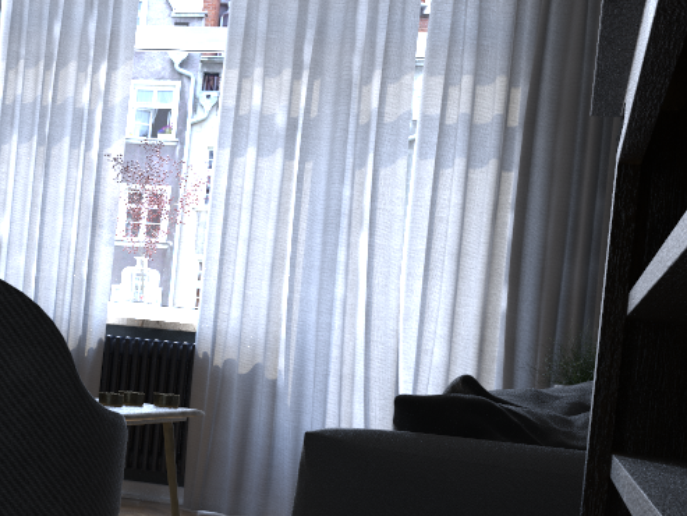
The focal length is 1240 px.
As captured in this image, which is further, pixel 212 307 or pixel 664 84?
pixel 212 307

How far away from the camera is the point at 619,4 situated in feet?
4.74

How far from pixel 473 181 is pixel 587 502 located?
3540 millimetres

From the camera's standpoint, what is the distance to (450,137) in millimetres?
5333

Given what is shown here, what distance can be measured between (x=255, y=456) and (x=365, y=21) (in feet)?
6.36

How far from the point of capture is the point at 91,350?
553cm

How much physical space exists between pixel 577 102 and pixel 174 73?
1.95 meters

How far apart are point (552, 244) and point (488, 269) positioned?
0.28m

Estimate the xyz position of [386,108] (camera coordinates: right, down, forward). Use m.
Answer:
(0.18, -0.63, 5.39)

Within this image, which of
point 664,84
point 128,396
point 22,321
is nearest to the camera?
point 664,84

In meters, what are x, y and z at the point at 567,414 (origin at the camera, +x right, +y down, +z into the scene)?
(0.44, 0.31, 2.49)

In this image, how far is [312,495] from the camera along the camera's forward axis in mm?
2055

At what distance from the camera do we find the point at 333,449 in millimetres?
2043

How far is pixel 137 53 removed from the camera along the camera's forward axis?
6079mm

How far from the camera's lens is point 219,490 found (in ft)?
17.7

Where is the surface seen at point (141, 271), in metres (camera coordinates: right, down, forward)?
(-0.94, 0.06, 5.71)

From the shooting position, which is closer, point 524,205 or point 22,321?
point 22,321

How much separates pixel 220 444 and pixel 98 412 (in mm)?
3284

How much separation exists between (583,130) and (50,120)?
2.35 m

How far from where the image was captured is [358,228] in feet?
17.5

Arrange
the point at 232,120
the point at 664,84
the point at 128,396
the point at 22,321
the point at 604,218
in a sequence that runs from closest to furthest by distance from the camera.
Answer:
the point at 664,84, the point at 22,321, the point at 128,396, the point at 604,218, the point at 232,120

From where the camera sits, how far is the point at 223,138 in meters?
5.54

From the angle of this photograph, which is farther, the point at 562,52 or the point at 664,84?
the point at 562,52
